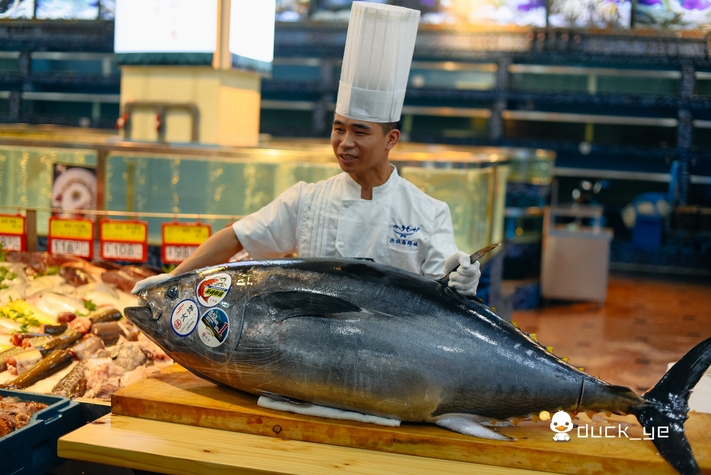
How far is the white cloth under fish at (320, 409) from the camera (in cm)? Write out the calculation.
Edge pixels: (257, 400), (399, 425)
Physical size ≈ 34.5 cm
Apparent size = √((399 − 257)² + (425 − 400)²) = 144 px
Focal length ≈ 630 px
Distance from the camera = focal length × physical size ÷ apparent size = 630 × 34.5 ÷ 144 = 150.9 cm
